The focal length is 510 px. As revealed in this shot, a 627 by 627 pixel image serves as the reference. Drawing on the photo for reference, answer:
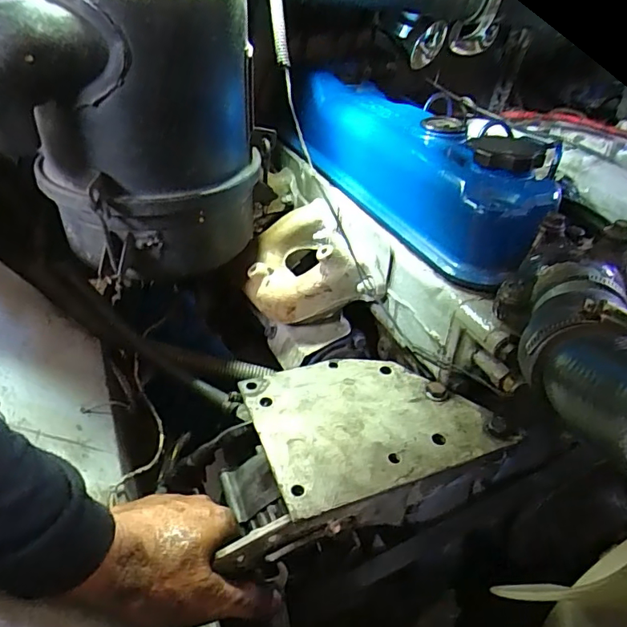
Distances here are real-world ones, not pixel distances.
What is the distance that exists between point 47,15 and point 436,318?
1.238ft

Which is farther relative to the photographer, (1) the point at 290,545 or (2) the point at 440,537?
(2) the point at 440,537

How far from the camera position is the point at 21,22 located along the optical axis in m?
0.35

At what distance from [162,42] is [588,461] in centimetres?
50.4

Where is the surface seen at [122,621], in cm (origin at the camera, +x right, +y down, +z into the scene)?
(-12.0, 19.4, 31.7)

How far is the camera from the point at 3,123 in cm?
36.9

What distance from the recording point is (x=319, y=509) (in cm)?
34.5

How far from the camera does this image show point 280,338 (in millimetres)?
578

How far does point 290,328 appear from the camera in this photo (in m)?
0.57

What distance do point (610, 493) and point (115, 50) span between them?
0.55m

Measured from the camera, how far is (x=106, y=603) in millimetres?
304

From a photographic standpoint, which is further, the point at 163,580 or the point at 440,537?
the point at 440,537

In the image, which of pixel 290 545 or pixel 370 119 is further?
pixel 370 119

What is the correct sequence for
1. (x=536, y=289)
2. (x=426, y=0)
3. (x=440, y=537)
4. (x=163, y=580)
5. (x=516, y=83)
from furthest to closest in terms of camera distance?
(x=516, y=83) → (x=426, y=0) → (x=440, y=537) → (x=536, y=289) → (x=163, y=580)

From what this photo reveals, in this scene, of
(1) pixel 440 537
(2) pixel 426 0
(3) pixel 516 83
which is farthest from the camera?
(3) pixel 516 83

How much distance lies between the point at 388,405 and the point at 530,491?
155 mm

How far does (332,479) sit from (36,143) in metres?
0.35

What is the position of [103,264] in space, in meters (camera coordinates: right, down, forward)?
(-0.196, -0.045, 0.471)

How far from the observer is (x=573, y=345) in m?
0.25

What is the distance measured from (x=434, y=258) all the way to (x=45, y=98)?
346 mm

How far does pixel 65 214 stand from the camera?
1.616 feet

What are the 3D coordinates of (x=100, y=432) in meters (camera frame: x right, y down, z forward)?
(-0.189, 0.106, 0.450)

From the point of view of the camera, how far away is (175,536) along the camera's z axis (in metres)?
0.33
